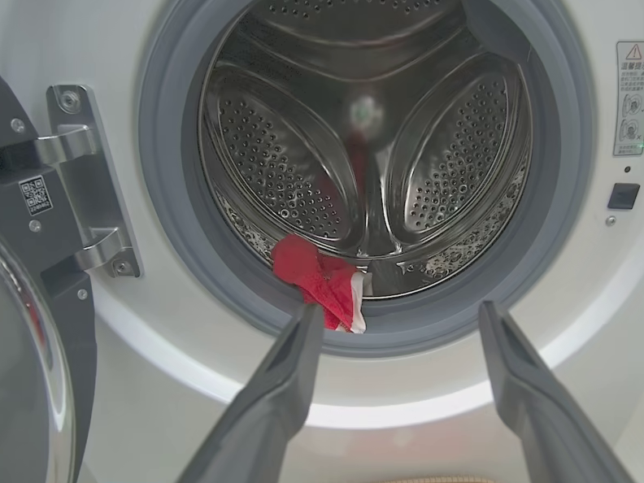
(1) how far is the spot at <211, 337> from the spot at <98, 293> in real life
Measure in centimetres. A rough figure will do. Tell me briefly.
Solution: The distance separating the spot at <98, 293> and the spot at <211, 337> is roughly 8 centimetres.
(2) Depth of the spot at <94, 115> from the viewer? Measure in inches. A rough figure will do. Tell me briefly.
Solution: Along the camera's viewing axis, the spot at <94, 115> is 10 inches out.
